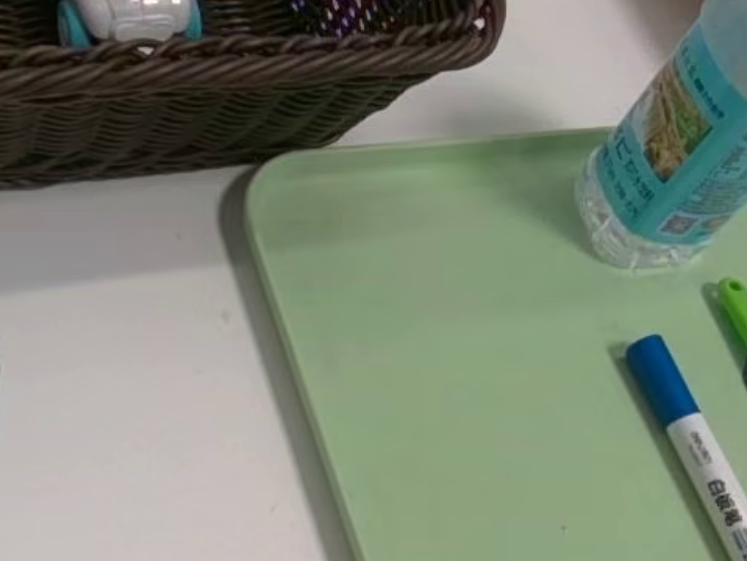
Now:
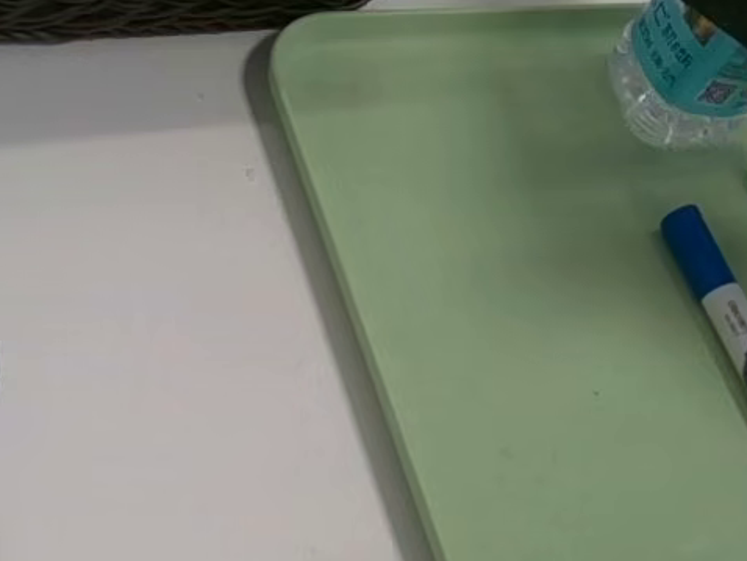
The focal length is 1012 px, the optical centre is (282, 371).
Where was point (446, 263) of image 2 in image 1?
[416, 399]
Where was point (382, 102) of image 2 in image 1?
[354, 236]
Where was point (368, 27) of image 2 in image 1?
[341, 162]
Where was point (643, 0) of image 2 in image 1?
[609, 127]
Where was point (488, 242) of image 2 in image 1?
[457, 377]
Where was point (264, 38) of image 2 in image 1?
[241, 175]
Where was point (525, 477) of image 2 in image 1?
out of view
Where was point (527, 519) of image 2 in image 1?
out of view
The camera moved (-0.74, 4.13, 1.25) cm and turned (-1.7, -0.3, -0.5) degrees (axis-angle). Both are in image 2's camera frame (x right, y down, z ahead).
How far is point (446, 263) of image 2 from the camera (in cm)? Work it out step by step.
Same point in image 1: (416, 399)
Lens distortion: small
With the camera's turn undone = (416, 399) rotated by (1.7, 0.3, 0.5) degrees = (421, 370)
Disparity in y = 370 - 263 = 107 px
Pixels from centre = 370 - 371 = -1 px
Depth = (focal length × move down - pixels from centre × move ahead) / disparity = (1012 × 4.13 - (-1) × 1.25) / 107 = (4179.56 - (-1.25)) / 107 = 4180.81 / 107 = 39.1 cm
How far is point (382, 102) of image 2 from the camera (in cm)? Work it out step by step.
Same point in image 1: (354, 236)
Lens distortion: small
With the camera's turn undone = (354, 236) rotated by (1.7, 0.3, 0.5) degrees = (361, 206)
Disparity in y = 206 - 102 = 104 px
Pixels from centre = 206 - 371 = -165 px
Depth = (focal length × move down - pixels from centre × move ahead) / disparity = (1012 × 4.13 - (-165) × 1.25) / 104 = (4179.56 - (-206.25)) / 104 = 4385.81 / 104 = 42.2 cm
